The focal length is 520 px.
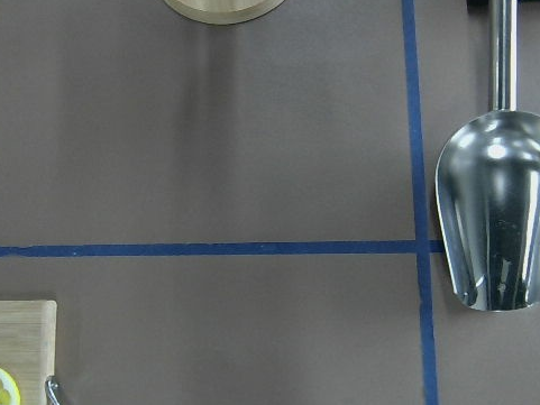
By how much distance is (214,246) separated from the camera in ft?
1.42

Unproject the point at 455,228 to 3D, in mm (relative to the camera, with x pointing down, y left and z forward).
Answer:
(19, -138, 397)

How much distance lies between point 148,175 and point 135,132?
41 mm

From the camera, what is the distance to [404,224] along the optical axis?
16.70 inches

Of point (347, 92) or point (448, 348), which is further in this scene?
point (347, 92)

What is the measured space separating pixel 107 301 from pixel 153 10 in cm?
26.4

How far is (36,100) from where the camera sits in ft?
1.52

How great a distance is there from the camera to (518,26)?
444 millimetres

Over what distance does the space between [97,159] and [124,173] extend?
0.03 metres

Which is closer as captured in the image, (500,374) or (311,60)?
(500,374)

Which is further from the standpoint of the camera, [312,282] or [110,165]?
[110,165]

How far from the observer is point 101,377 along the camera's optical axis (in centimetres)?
42.0

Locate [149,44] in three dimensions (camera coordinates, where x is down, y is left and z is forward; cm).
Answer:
(-14.4, 10.9, 46.5)

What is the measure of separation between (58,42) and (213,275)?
0.26 meters

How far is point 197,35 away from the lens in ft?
1.52

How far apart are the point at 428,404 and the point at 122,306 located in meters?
0.25

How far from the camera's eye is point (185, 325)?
1.387 ft

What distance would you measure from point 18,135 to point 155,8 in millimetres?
171

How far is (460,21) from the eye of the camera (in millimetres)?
448

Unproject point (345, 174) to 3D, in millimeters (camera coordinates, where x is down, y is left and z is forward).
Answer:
(-23, -62, 434)

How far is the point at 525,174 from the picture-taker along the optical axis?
1.272 feet
